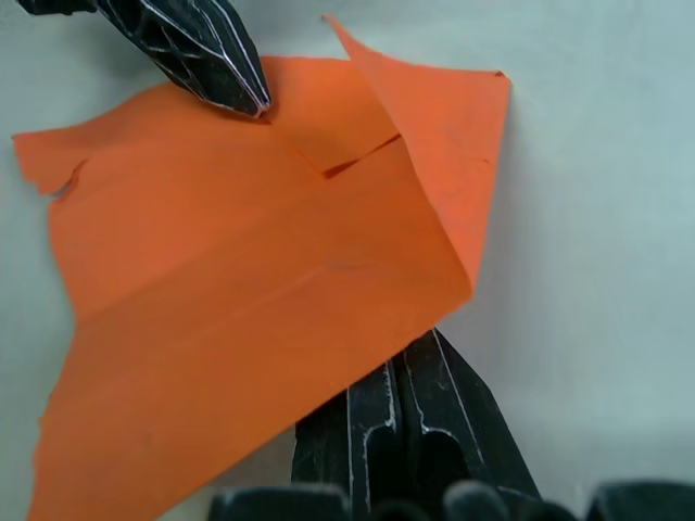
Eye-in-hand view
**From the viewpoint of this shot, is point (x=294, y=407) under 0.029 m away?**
No.

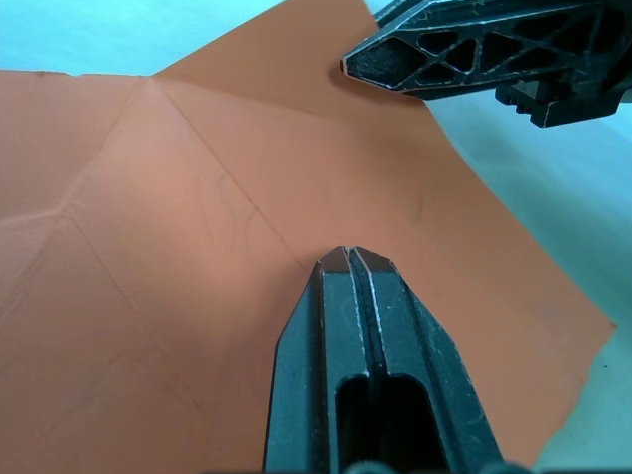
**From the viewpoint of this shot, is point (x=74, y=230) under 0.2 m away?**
Yes.

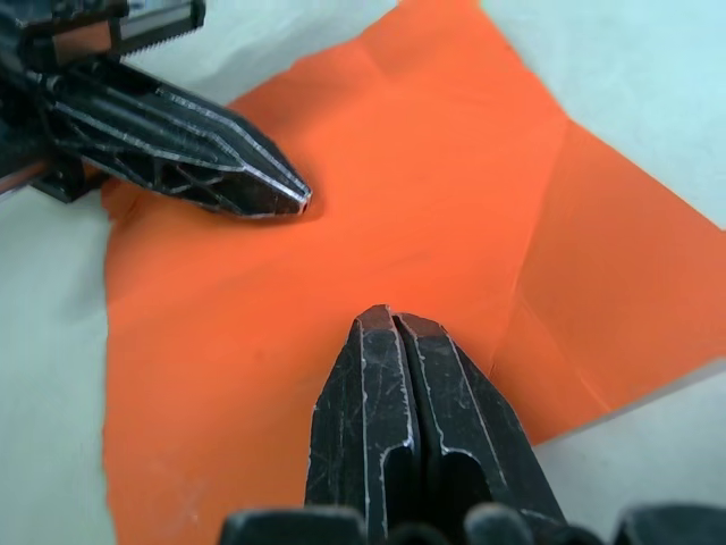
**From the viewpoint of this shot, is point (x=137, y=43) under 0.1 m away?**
No.

